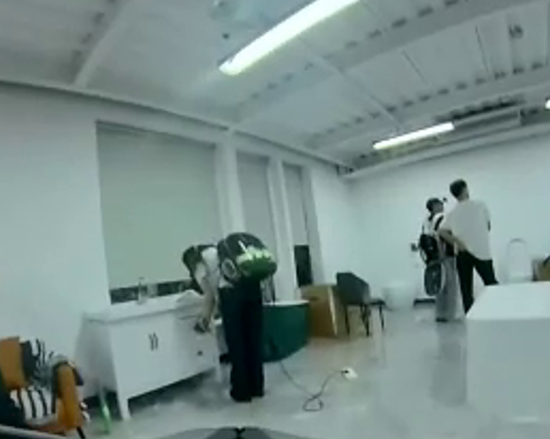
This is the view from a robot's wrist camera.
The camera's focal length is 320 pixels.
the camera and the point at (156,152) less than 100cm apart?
no
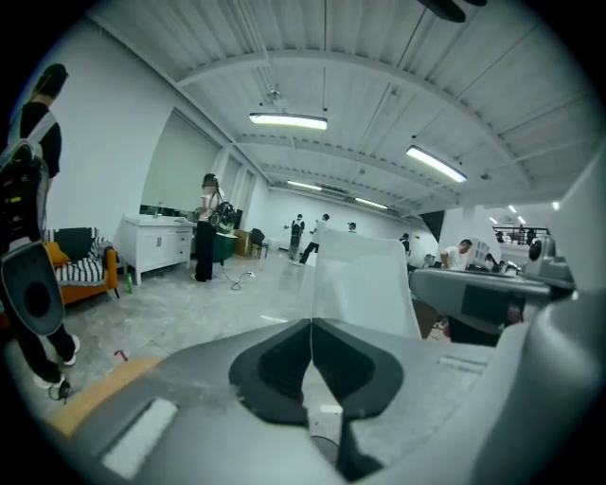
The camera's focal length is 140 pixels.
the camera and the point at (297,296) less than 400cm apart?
yes
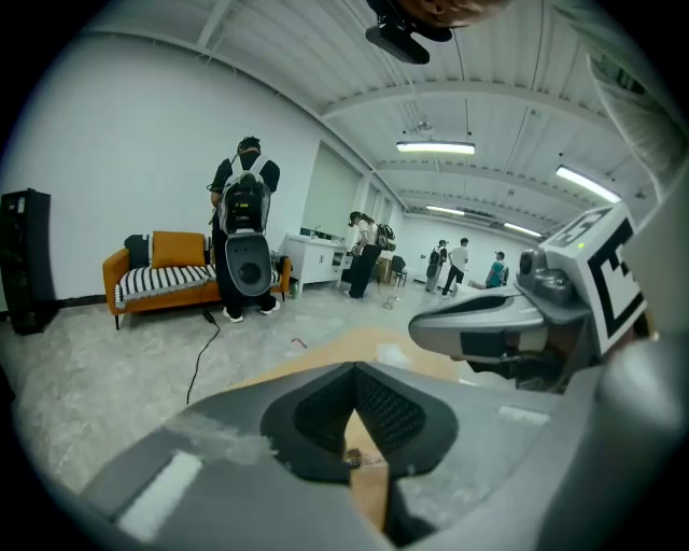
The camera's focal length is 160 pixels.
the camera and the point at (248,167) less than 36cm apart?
no
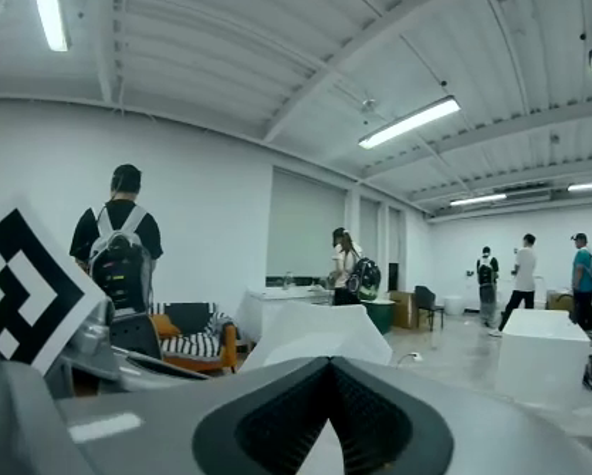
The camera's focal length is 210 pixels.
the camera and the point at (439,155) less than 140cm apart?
no
